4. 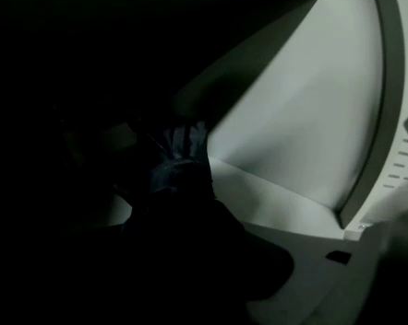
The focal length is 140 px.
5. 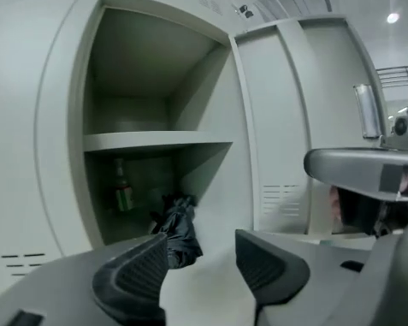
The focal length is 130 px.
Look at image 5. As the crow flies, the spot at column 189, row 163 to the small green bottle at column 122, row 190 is 24.4 cm.
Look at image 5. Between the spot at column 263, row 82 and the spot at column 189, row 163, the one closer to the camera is the spot at column 263, row 82.
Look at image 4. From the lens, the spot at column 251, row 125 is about 16.6 cm away.
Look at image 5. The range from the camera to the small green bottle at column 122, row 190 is 37.6 cm.
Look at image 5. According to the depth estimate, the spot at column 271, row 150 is 21.6 cm from the camera.
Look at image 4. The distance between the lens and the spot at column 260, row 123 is 15.7 cm.
